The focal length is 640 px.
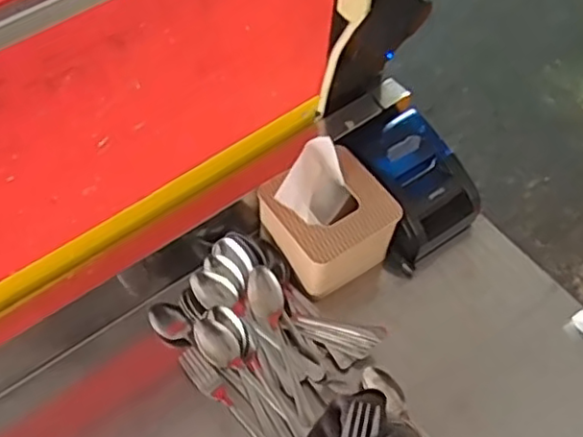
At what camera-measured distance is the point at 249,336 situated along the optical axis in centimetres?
71.4

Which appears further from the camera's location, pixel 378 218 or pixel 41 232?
pixel 378 218

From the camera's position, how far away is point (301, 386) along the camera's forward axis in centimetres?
69.3

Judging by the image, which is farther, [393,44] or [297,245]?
[297,245]

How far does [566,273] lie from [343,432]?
157.7 cm

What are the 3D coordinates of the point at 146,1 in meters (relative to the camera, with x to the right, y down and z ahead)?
(-0.116, -0.174, 0.512)

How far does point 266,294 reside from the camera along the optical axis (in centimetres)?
71.6

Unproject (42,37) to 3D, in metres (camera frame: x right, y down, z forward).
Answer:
(-0.185, -0.134, 0.471)

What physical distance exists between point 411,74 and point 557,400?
1.493m

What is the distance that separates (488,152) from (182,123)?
5.017 ft

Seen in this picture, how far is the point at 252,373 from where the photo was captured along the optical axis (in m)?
0.700

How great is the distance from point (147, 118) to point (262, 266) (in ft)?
0.710

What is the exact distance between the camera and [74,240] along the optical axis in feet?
2.164

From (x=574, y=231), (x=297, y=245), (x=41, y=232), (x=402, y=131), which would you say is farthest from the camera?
(x=574, y=231)

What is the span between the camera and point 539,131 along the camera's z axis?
81.06 inches

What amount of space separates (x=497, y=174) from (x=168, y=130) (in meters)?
1.537

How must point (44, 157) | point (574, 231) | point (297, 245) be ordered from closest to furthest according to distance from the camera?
point (44, 157)
point (297, 245)
point (574, 231)

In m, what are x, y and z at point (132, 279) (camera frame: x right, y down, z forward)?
(-0.194, 0.075, 0.770)

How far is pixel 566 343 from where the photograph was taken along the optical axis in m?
0.762

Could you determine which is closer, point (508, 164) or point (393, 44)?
point (393, 44)

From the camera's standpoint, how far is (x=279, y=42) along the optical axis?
66.3cm

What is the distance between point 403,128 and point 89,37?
0.432 m

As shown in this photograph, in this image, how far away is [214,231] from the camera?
0.770 m
